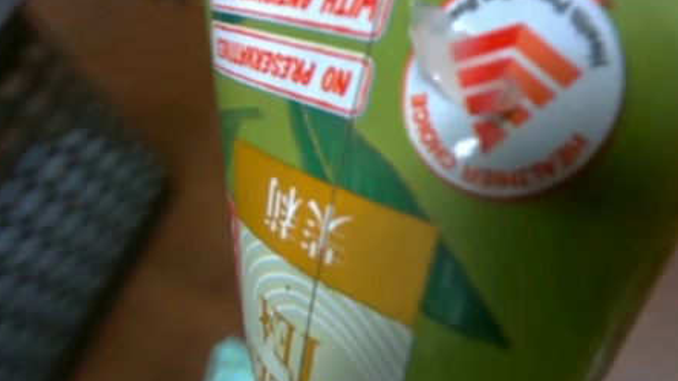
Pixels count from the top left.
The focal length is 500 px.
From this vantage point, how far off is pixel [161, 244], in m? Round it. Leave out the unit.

0.60

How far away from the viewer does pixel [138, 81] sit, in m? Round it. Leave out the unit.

0.77

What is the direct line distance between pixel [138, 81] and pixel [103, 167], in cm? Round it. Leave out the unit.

30

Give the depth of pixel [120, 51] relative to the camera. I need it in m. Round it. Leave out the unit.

0.82

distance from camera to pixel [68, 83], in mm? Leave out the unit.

462

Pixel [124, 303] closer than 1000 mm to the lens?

Yes

